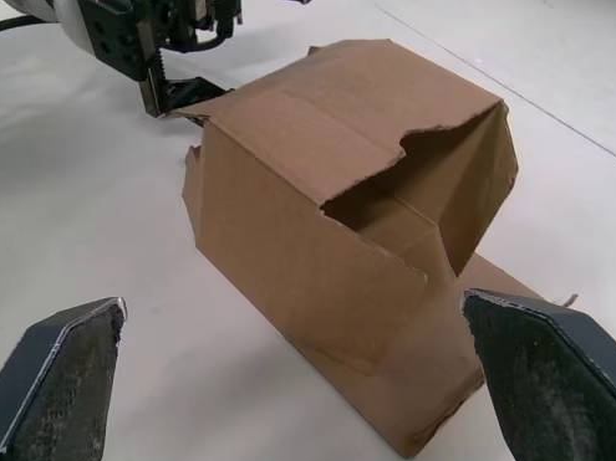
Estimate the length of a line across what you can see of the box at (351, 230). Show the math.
Actual size ≈ 13.0 cm
Endpoints: (265, 315), (491, 94)
Apparent size = sqrt((491 - 265)^2 + (315 - 94)^2) = 316 px
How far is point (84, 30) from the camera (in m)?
0.246
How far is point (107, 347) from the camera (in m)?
0.092
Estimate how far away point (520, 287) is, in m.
0.224
